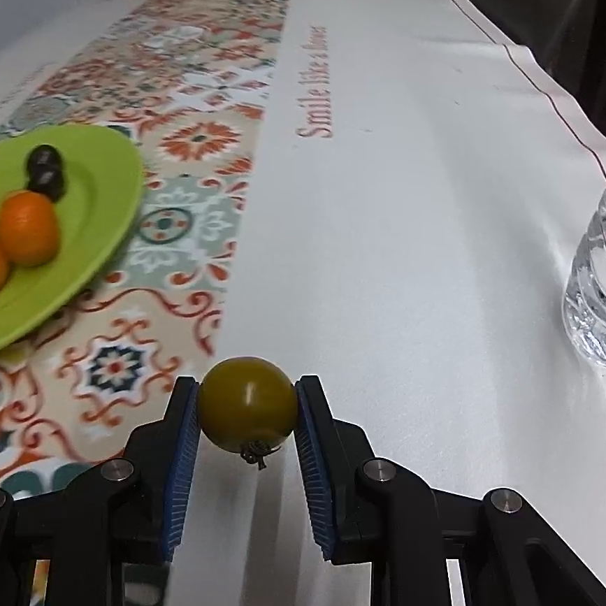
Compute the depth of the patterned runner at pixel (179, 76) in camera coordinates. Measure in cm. That's 38.5cm.
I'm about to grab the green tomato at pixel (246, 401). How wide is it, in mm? Around 27mm, I'd say.
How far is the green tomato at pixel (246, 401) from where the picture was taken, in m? About 0.102m from the camera.
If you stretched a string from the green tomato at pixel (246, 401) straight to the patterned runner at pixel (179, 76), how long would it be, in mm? I'd say 365mm.
